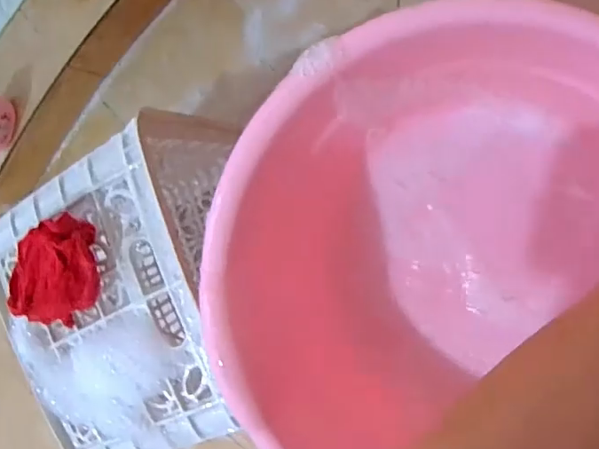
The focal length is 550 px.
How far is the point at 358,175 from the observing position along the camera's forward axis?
1.552 feet

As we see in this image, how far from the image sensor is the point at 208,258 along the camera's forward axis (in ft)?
1.174

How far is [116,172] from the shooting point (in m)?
0.527

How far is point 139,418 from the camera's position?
535 millimetres

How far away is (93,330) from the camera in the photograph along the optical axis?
0.544 m

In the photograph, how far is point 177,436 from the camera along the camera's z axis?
0.551 metres

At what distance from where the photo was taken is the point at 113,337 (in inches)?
20.85

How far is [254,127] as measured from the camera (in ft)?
1.132

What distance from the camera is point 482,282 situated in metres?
0.473
